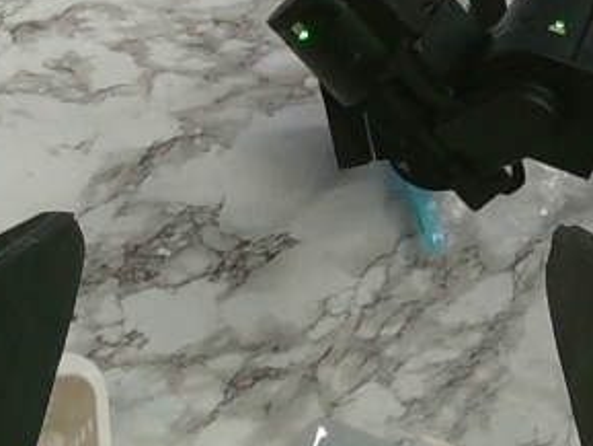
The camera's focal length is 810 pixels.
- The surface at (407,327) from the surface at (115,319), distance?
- about 19 centimeters
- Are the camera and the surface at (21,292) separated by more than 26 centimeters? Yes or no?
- no
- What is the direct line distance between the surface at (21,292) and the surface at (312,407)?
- about 38 centimeters
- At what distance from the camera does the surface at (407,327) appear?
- about 54 centimeters
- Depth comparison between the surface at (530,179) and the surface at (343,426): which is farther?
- the surface at (530,179)
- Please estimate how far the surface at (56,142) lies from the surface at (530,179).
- about 36 centimeters
